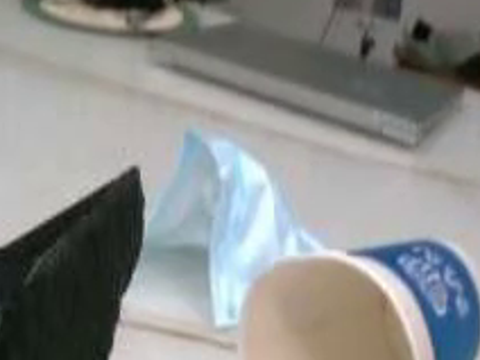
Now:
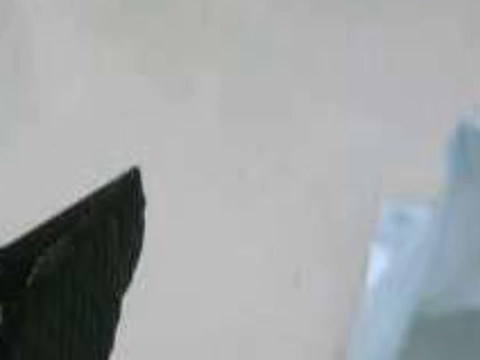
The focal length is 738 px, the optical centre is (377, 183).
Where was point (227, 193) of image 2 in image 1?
[72, 193]
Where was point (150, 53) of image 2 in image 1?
[32, 125]
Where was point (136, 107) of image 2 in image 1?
[20, 147]
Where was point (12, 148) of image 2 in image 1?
out of view
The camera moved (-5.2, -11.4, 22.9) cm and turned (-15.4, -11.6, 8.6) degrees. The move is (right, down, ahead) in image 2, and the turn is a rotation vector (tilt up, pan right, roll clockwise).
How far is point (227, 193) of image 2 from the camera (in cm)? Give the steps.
In image 1: (72, 193)
Lens distortion: small
Without the rotation = (72, 193) rotated by (15.4, 11.6, -8.6) degrees = (221, 30)
Parallax in y = 30 − 193 = -163 px
Pixels from centre = 30 − 183 = -153 px
Depth = (focal length × move down − pixels from centre × move ahead) / parallax = (738 × (-11.4) − (-153) × 22.9) / (-163) = (-8413.2 − (-3503.7)) / (-163) = -4909.5 / (-163) = 30.1 cm
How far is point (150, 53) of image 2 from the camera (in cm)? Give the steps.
In image 1: (32, 125)
Lens distortion: small, but non-square pixels can throw off triangulation
Estimated depth ≈ 38.1 cm
